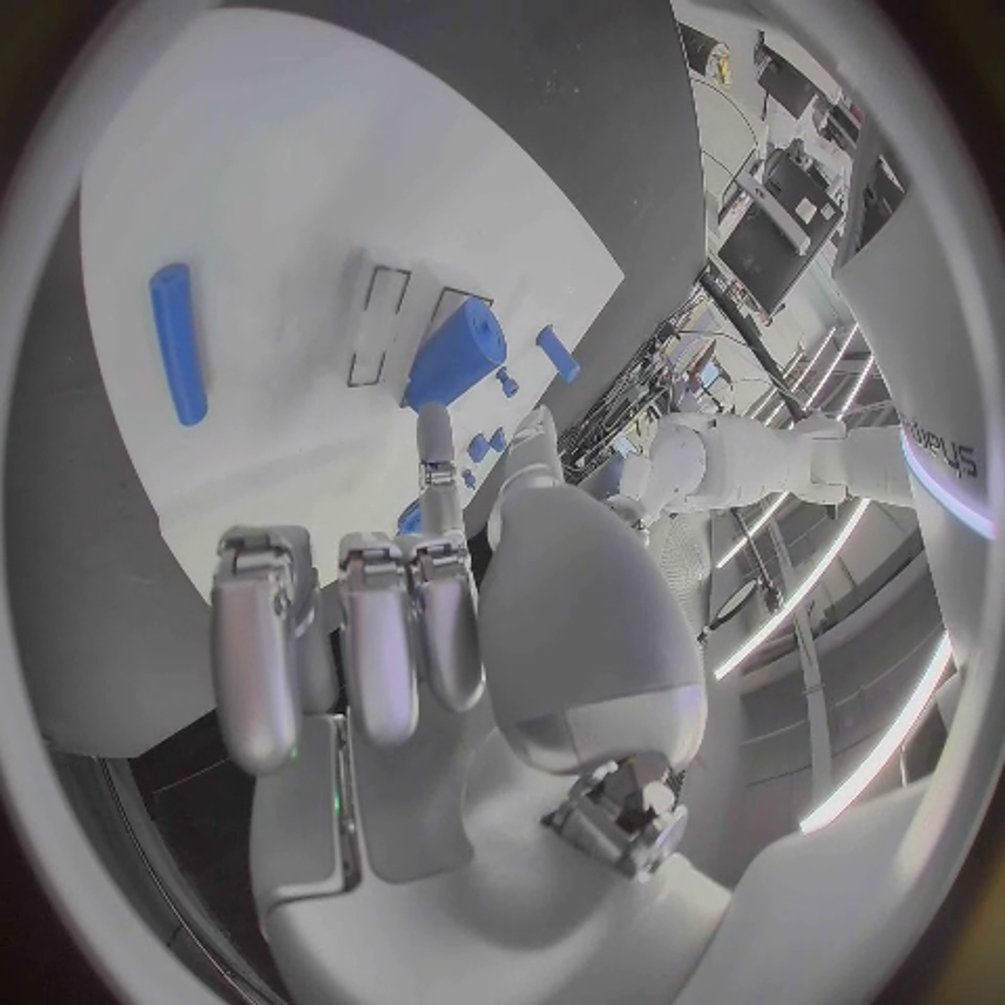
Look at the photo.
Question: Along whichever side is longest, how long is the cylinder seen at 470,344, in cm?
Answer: 6.8

